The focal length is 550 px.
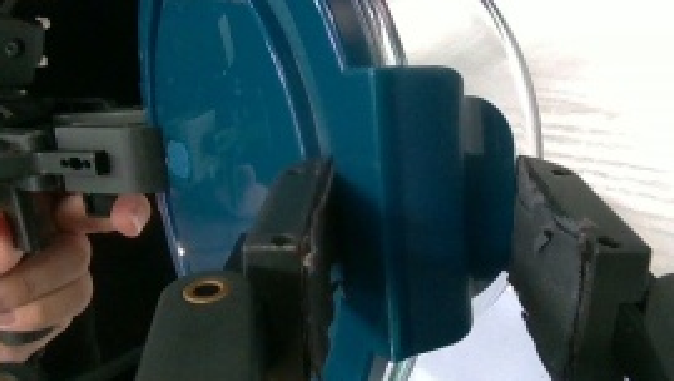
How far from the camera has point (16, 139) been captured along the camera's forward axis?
20.1 centimetres

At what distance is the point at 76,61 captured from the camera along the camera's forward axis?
1064 mm

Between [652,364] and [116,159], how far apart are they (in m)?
0.18

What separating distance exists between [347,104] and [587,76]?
1.290 feet

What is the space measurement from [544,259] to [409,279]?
2.2 centimetres

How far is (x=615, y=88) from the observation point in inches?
15.59

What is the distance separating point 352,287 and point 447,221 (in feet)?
0.07

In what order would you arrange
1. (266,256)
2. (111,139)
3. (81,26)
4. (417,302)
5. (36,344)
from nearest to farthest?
(266,256) → (417,302) → (111,139) → (36,344) → (81,26)

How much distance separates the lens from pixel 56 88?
1.06 m

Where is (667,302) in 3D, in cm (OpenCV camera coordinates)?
(4.1, 1.4, 6.4)

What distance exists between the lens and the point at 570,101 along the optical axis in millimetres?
420

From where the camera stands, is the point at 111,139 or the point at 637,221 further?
the point at 637,221

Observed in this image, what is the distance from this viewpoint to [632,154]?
0.36m

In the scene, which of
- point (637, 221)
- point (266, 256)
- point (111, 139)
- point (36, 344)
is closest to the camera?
point (266, 256)

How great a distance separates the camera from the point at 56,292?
0.873ft

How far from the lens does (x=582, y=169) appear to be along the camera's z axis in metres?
0.39

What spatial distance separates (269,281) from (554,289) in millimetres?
42

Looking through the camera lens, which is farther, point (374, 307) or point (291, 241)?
point (374, 307)

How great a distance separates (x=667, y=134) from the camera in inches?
13.80

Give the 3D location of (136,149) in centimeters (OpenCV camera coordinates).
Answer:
(-6.8, -1.4, 19.1)

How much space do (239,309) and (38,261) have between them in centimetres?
23.1

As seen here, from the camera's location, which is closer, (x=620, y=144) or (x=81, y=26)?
(x=620, y=144)

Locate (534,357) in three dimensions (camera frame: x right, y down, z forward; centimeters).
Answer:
(13.6, 11.5, 36.9)
